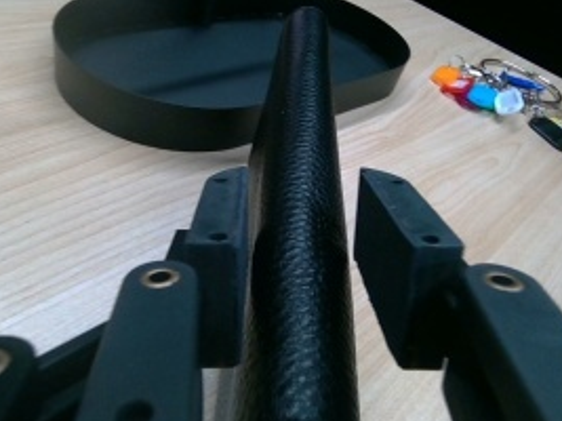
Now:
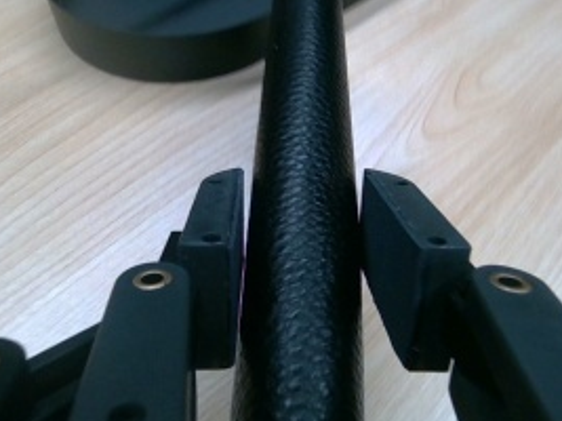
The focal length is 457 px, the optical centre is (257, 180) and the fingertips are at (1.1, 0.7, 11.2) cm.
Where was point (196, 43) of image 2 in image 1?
[190, 115]
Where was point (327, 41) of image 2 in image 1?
[326, 115]
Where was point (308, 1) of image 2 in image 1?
[310, 84]
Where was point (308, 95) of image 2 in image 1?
[311, 149]
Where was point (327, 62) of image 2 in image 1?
[325, 130]
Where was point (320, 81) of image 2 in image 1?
[321, 141]
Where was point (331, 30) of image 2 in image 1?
[328, 109]
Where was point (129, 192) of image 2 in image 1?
[103, 237]
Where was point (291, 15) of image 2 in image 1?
[295, 92]
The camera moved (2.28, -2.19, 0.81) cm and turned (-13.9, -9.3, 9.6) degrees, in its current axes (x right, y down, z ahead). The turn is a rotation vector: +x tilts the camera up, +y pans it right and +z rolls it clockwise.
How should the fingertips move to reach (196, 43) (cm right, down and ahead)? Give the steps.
Same point in image 1: (190, 115)
Lens distortion: small
Without the rotation = (190, 115) rotated by (13.9, 9.3, -9.6) degrees = (243, 4)
Shift in x = 243 - 196 = 47 px
Pixels from centre = 243 - 257 = -14 px
Depth = (focal length * move right - pixels from centre * move ahead) / shift = (457 * 2.28 - (-14) * 0.81) / 47 = (1041.96 - (-11.34)) / 47 = 1053.3 / 47 = 22.4 cm
Right of the camera = (x - centre x) * depth / focal length = (196 - 257) * 22.4 / 457 = -3.0 cm
Down from the camera = (y - centre y) * depth / focal length = (43 - 180) * 22.4 / 457 = -6.7 cm
From the fingertips = (right, down, depth) - fingertips = (-3.0, -6.7, 22.4) - (1.1, 0.7, 11.2) = (-4.1, -7.4, 11.2) cm
Would closing now pinch that exact spot? no
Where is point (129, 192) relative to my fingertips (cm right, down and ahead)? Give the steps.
Same point in image 1: (103, 237)
Lens distortion: small
Without the rotation = (103, 237) rotated by (13.9, 9.3, -9.6) degrees = (185, 144)
Shift in x = 185 - 129 = 56 px
Pixels from centre = 185 - 257 = -72 px
Depth = (focal length * move right - pixels from centre * move ahead) / shift = (457 * 2.28 - (-72) * 0.81) / 56 = (1041.96 - (-58.32)) / 56 = 1100.28 / 56 = 19.6 cm
Right of the camera = (x - centre x) * depth / focal length = (129 - 257) * 19.6 / 457 = -5.5 cm
Down from the camera = (y - centre y) * depth / focal length = (192 - 180) * 19.6 / 457 = 0.5 cm
From the fingertips = (right, down, depth) - fingertips = (-5.5, 0.5, 19.6) - (1.1, 0.7, 11.2) = (-6.6, -0.2, 8.4) cm
Would closing now pinch that exact spot? no
